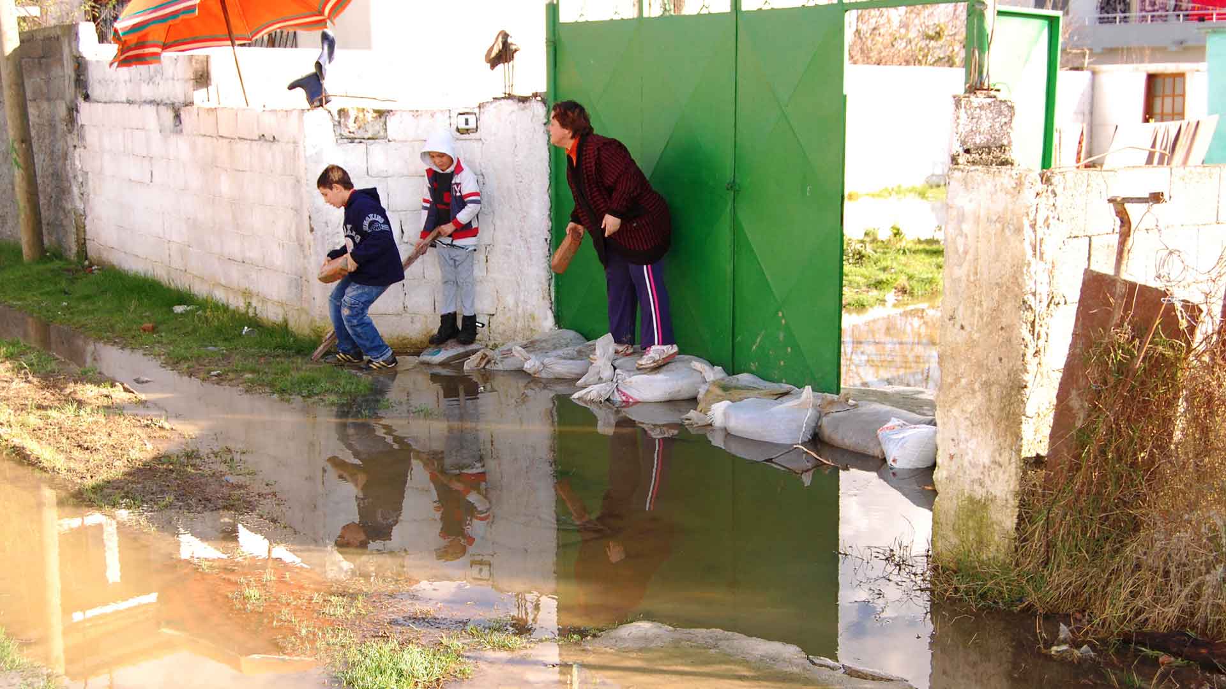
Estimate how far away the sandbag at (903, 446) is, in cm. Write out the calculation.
Endpoints: (877, 437), (936, 437)
True size ~ 31.9 cm
Size in the image = 936 - 877 = 59 px
Focal length ~ 1160 px
Distance = focal length * true size / size in the image = 1160 * 31.9 / 59 = 627.2 cm
